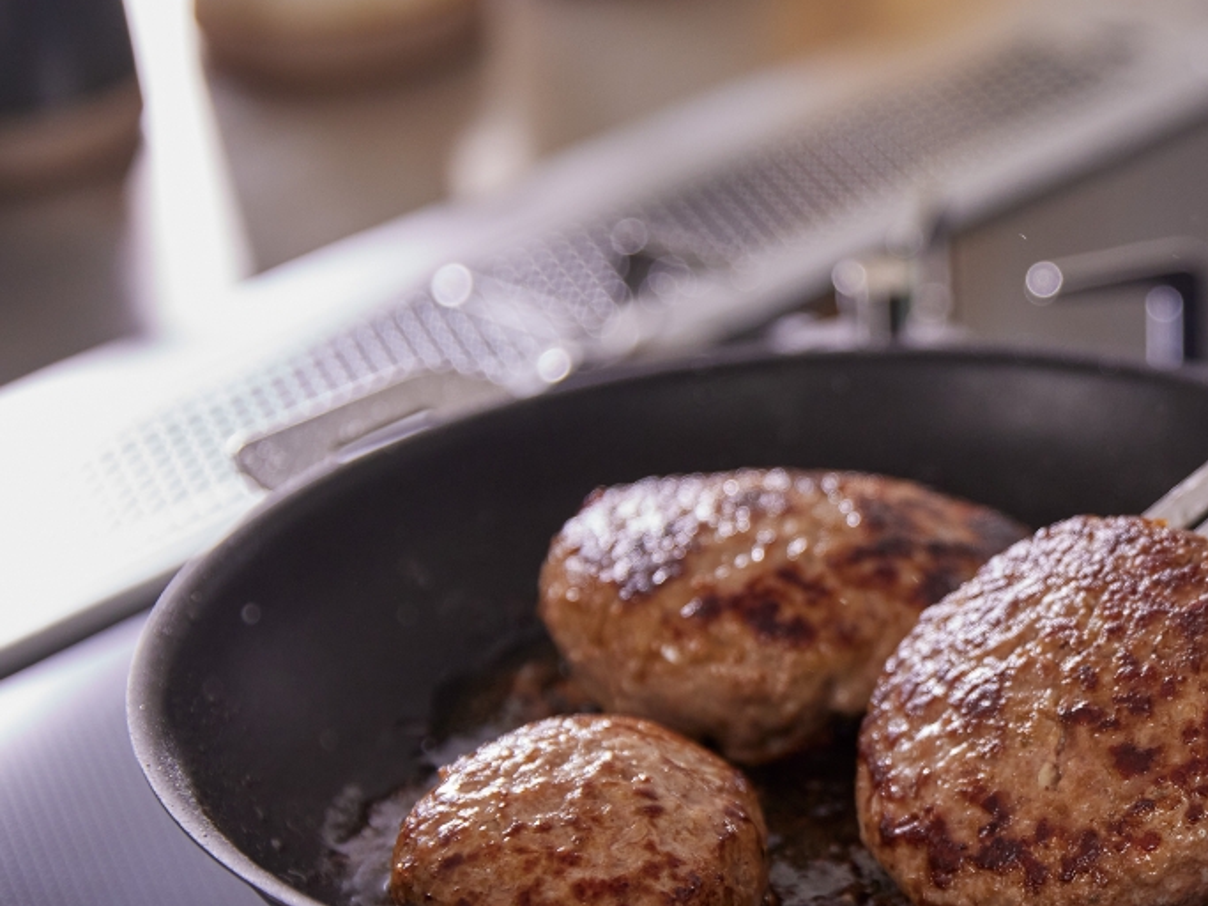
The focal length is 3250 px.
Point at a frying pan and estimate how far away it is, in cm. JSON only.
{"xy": [457, 586], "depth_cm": 67.3}
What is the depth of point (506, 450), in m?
0.678
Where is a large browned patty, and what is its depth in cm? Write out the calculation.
Pixel: (754, 598)
Opposite edges: (549, 634), (1019, 535)
Size in the image = sqrt((1019 - 549)^2 + (634 - 535)^2) = 480 px
Physical size: about 9.3 cm
Depth = focal length * physical size / size in the image = 3250 * 9.3 / 480 = 63.0 cm
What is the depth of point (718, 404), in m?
0.699
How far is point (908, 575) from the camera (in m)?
0.632
